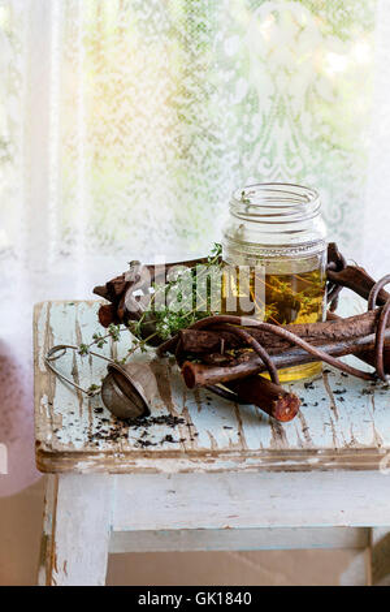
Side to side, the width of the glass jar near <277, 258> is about 0.09 metres.
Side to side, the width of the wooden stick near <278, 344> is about 0.02 metres.
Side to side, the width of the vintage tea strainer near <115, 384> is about 0.04 metres.
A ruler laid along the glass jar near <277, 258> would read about 0.17 metres.
